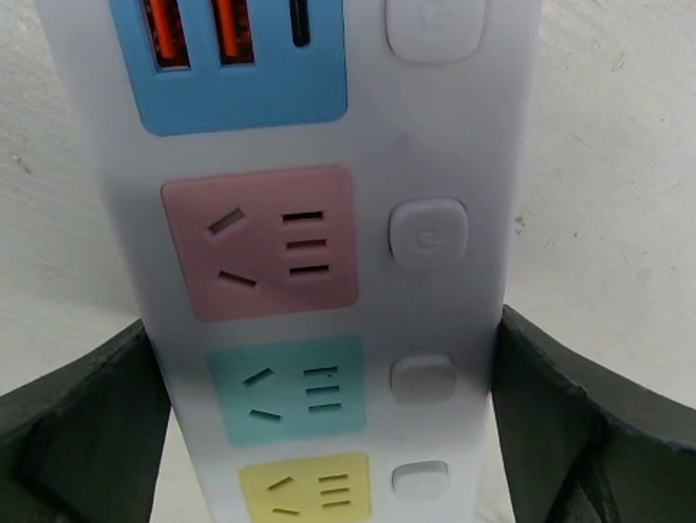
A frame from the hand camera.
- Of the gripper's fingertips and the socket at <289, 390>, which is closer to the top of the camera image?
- The gripper's fingertips are nearer the top of the camera image than the socket at <289, 390>.
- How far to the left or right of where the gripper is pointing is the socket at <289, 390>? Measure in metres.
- Estimate: 0.010 metres left.
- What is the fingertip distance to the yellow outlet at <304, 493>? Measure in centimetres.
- 5.0 centimetres away.
